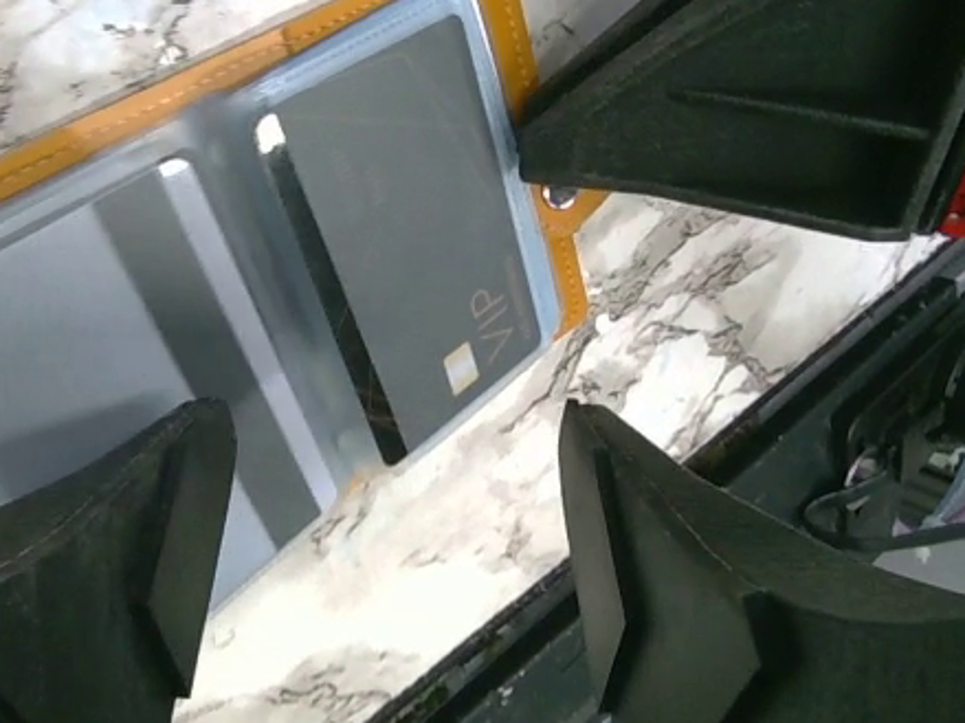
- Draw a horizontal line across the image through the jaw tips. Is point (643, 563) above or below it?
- below
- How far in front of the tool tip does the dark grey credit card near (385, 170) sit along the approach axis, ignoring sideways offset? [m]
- 0.055 meters
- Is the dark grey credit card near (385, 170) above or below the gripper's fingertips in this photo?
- above
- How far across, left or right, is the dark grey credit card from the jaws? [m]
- 0.003 meters left
